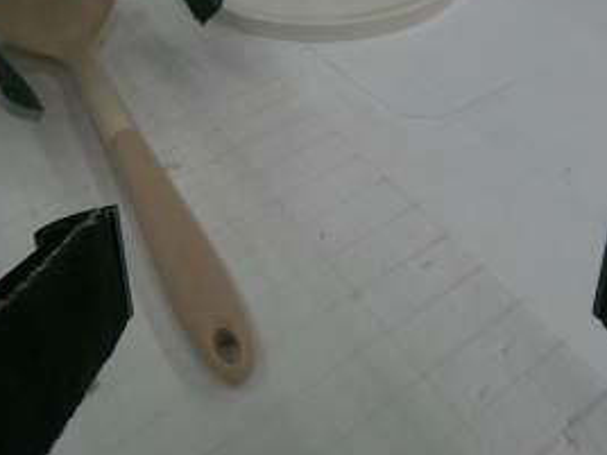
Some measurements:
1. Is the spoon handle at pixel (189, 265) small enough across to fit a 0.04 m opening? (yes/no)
yes
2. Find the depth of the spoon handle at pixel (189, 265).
183 mm
